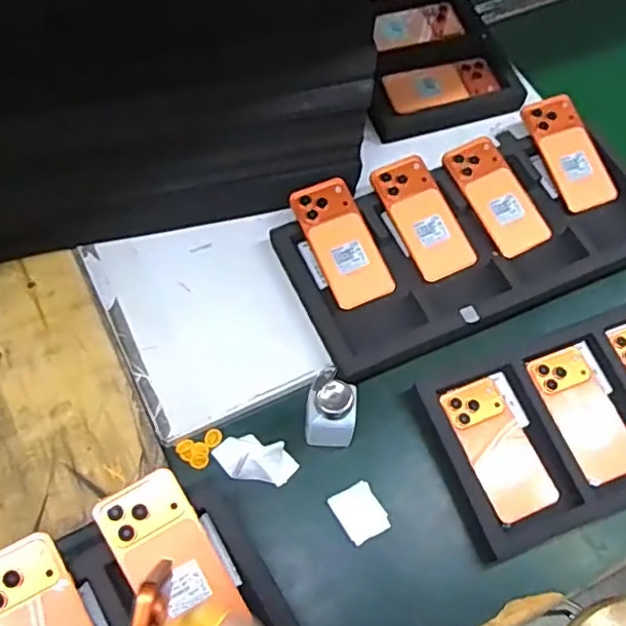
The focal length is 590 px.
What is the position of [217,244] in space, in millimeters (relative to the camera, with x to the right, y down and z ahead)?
(-132, -90, 843)

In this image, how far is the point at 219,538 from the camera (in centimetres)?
54.5

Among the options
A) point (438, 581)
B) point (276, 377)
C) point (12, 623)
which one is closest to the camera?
point (12, 623)

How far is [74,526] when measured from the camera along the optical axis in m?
0.656

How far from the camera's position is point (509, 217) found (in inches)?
33.13

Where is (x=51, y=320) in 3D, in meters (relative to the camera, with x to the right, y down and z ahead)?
(-0.347, 0.014, 0.797)

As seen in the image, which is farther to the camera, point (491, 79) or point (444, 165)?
point (491, 79)

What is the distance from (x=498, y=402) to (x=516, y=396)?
3.0 cm

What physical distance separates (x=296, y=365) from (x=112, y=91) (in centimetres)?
37.4

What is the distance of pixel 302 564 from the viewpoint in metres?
0.653

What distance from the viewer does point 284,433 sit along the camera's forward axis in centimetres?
71.0

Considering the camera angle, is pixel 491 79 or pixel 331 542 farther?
pixel 491 79

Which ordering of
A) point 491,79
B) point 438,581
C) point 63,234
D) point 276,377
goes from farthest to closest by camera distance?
point 491,79 → point 63,234 → point 276,377 → point 438,581

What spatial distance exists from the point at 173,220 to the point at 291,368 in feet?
0.926

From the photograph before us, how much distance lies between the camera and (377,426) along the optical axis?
714mm

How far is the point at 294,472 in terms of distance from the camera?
27.31 inches

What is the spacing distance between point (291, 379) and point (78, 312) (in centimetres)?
30.2

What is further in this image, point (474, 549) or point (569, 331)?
point (569, 331)

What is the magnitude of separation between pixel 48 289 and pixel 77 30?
1.083 ft

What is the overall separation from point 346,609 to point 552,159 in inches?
26.97

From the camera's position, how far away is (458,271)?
2.636 feet

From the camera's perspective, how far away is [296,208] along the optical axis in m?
0.809

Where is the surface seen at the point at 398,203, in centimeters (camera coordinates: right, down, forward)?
(11.6, -14.2, 82.6)
